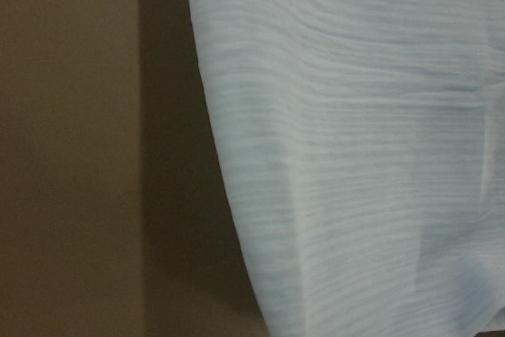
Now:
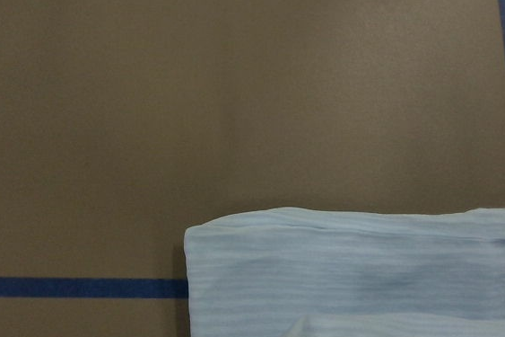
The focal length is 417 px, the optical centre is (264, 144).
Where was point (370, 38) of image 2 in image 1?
out of view
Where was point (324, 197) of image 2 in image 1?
out of view
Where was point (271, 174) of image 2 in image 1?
out of view
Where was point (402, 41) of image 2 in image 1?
out of view
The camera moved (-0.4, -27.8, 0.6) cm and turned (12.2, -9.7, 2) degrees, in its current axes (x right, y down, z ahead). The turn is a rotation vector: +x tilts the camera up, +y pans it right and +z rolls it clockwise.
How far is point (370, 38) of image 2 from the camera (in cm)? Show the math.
In image 1: out of view, so can't triangulate
Estimated depth ≈ 26.5 cm
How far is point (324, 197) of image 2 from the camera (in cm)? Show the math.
In image 1: out of view, so can't triangulate
Estimated depth ≈ 24.1 cm
